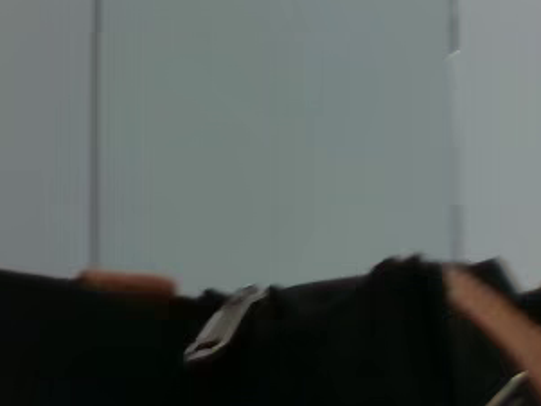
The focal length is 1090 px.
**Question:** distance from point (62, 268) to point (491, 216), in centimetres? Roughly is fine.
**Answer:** 40 centimetres

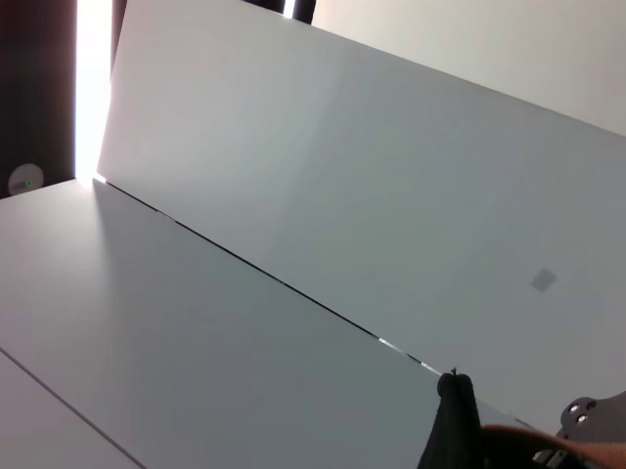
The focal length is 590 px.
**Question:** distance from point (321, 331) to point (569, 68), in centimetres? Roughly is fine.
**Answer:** 80 centimetres

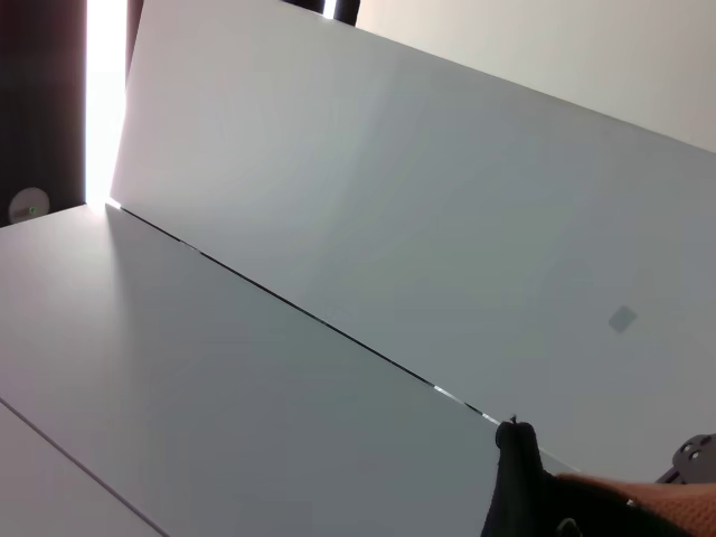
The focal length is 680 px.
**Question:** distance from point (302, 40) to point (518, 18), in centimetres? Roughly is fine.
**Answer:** 61 centimetres

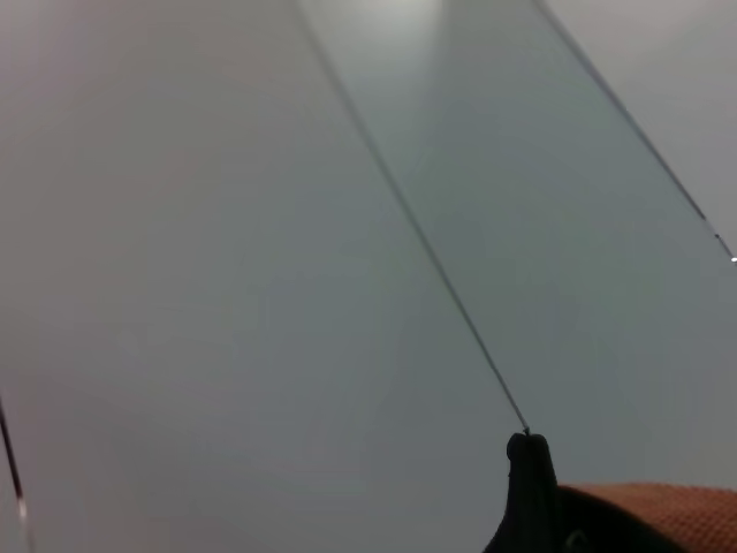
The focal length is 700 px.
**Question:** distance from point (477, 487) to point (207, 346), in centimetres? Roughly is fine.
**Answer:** 23 centimetres

